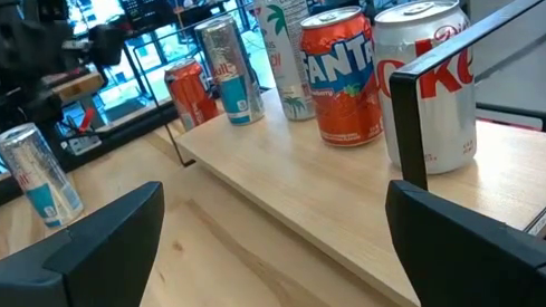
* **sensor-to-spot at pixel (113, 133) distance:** 0.700 m
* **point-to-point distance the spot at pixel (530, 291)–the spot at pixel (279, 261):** 0.266 m
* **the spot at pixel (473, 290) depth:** 0.083 m
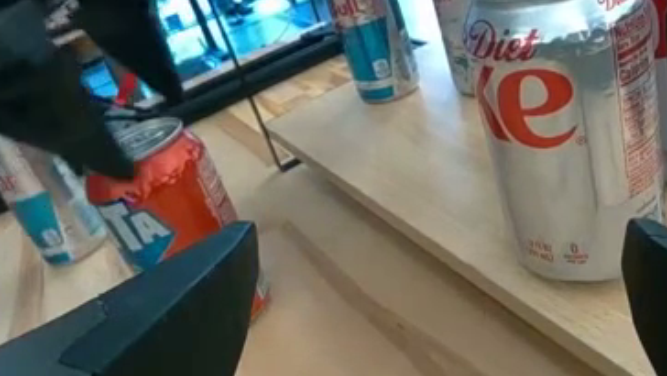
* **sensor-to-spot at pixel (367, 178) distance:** 0.386 m
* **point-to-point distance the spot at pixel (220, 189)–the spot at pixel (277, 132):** 0.161 m
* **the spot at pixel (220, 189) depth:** 0.342 m
